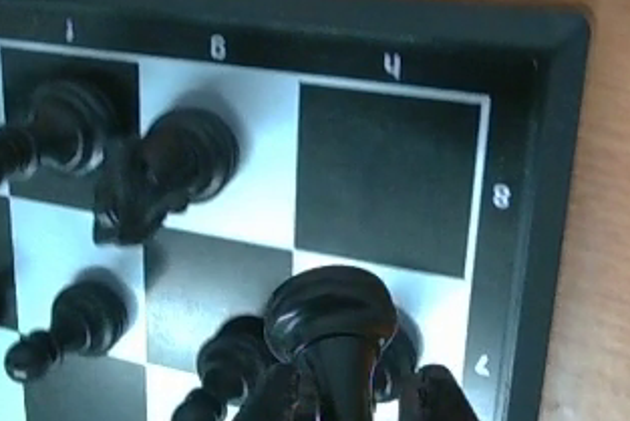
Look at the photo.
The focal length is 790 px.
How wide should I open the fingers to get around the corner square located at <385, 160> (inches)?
1.2in

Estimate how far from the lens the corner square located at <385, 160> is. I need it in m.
0.135m

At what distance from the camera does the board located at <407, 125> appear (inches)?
5.2in

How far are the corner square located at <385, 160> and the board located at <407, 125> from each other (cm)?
0.7cm

